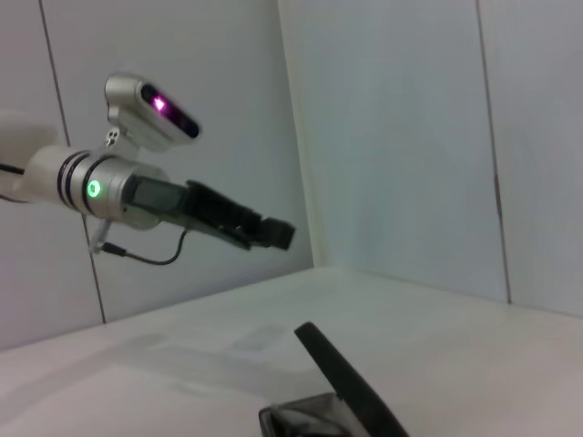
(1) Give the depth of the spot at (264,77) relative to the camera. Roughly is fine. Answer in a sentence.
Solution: From the viewpoint of this photo, the spot at (264,77) is 0.85 meters away.
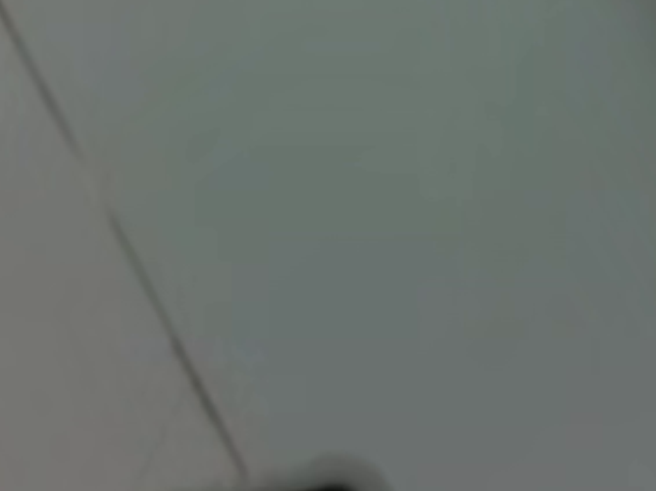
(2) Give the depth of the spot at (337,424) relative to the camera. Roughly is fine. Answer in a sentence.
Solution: From the viewpoint of this photo, the spot at (337,424) is 0.70 meters away.
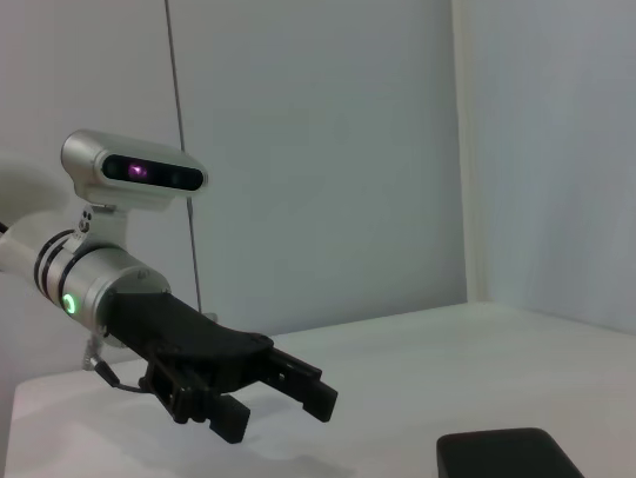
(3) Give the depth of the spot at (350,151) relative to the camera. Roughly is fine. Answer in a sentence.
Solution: From the viewpoint of this photo, the spot at (350,151) is 0.81 meters away.
